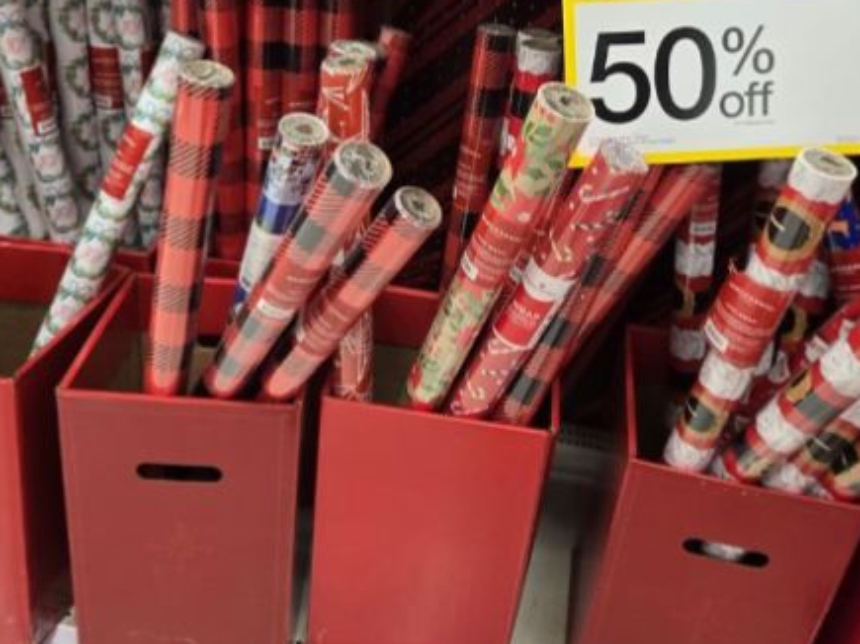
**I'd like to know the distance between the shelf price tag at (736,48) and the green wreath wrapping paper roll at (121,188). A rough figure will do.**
about 23 inches

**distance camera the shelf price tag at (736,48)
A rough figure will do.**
about 36 inches

